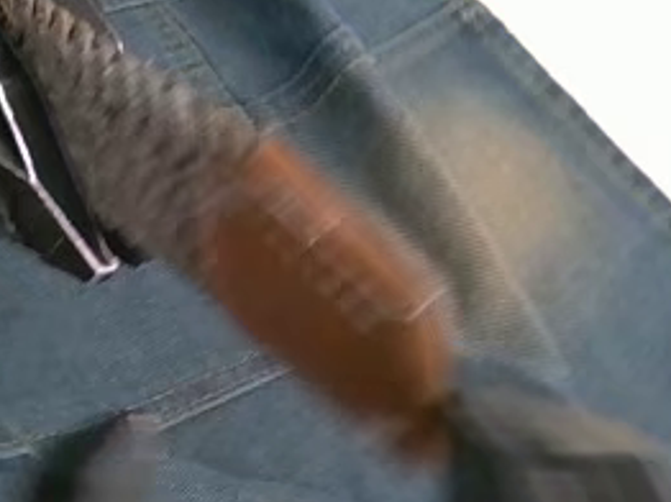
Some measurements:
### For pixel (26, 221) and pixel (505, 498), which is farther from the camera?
Pixel (26, 221) is further away.

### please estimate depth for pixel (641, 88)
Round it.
Close to 53 centimetres.

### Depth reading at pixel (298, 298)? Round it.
10 centimetres, roughly.

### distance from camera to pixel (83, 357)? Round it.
Around 28 centimetres.

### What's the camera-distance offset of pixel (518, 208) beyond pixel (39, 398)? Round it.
About 15 centimetres.

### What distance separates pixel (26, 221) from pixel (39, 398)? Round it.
~14 centimetres

